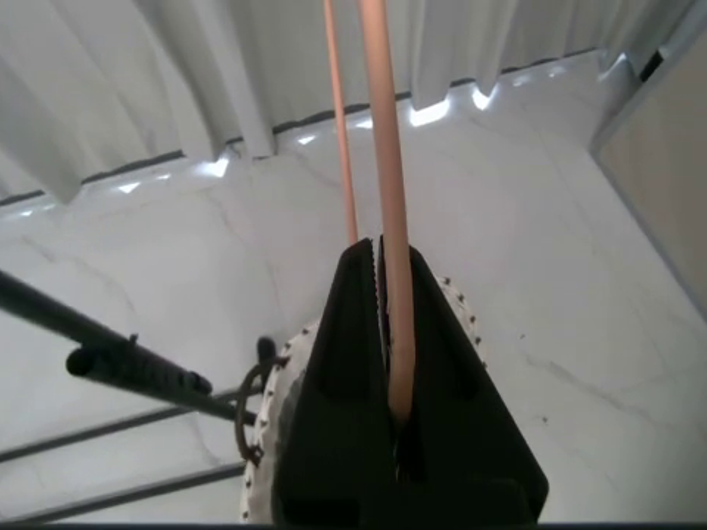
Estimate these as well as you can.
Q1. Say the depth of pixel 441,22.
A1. 116.9 cm

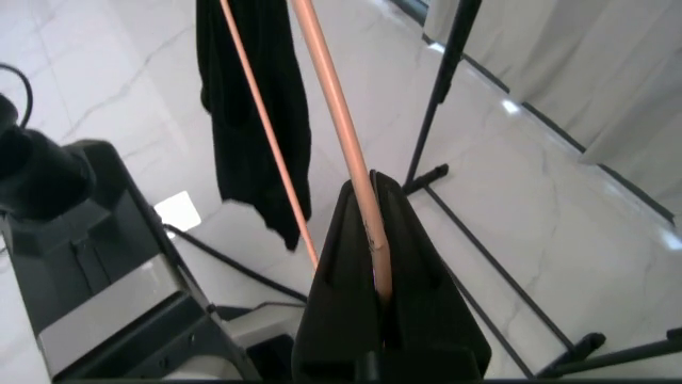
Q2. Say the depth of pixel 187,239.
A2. 118.9 cm

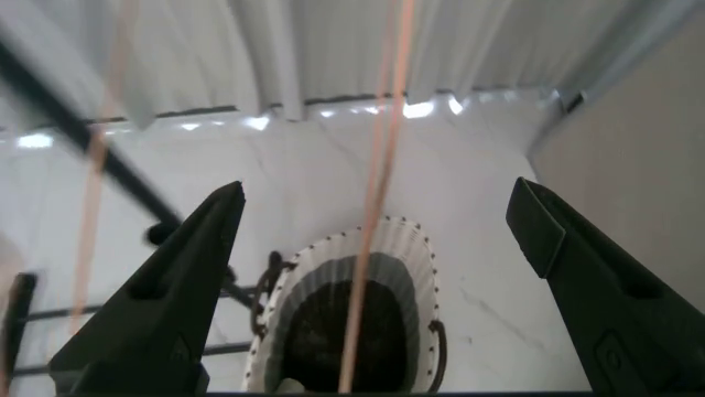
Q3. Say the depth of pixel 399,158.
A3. 131.3 cm

